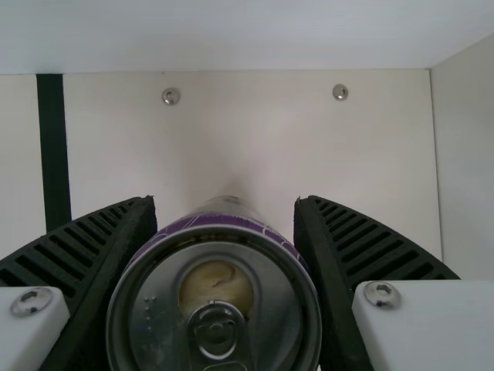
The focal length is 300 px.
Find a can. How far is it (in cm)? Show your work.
Pixel: (217, 310)
Edges: (118, 283), (312, 283)
Size in the image = 312 - 118 = 194 px
Physical size ≈ 5.0 cm
Depth = focal length × physical size / size in the image = 300 × 5.0 / 194 = 7.7 cm
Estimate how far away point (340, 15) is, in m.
0.177
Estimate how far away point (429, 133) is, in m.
0.265
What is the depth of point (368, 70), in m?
0.259
